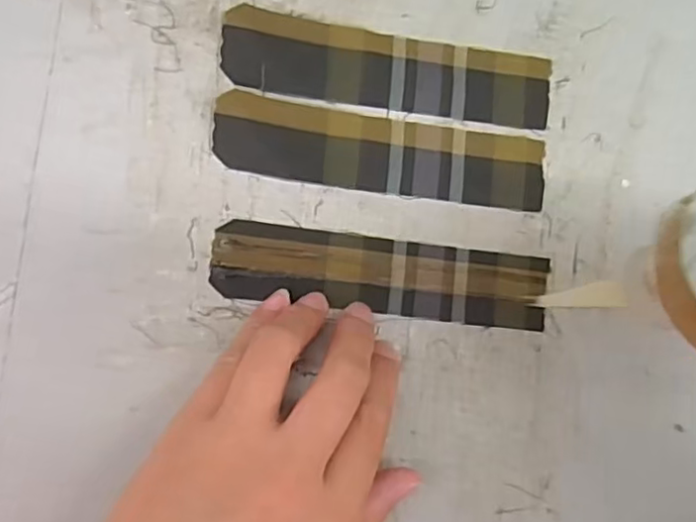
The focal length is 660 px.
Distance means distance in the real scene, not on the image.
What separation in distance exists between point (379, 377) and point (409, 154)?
9.5cm

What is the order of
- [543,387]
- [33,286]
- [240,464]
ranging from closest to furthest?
[240,464] → [33,286] → [543,387]

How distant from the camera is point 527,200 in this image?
0.942 ft

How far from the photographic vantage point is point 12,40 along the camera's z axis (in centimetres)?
25.6

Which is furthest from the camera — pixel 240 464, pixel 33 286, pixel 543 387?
pixel 543 387

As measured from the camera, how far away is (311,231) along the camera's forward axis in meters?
0.273

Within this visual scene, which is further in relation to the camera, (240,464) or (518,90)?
(518,90)

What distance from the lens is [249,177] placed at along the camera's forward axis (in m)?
0.270

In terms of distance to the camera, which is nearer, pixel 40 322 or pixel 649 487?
pixel 40 322

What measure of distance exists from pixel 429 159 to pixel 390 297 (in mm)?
61

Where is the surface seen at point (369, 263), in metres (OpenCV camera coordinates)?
(0.009, 0.001, 0.277)

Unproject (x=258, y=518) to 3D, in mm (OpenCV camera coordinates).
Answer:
(-27, 79, 204)

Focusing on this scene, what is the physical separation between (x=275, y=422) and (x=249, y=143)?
0.371 ft

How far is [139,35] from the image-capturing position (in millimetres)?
264

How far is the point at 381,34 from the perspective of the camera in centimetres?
28.0

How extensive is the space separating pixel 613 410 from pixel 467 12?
18.4cm

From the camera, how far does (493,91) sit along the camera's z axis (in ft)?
0.945

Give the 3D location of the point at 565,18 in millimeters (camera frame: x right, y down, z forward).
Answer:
(97, -108, 294)

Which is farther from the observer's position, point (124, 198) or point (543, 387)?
point (543, 387)

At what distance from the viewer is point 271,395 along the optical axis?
0.221 meters

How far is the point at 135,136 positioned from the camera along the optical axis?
0.860 feet

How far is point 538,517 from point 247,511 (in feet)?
0.459

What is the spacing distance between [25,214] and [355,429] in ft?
0.492
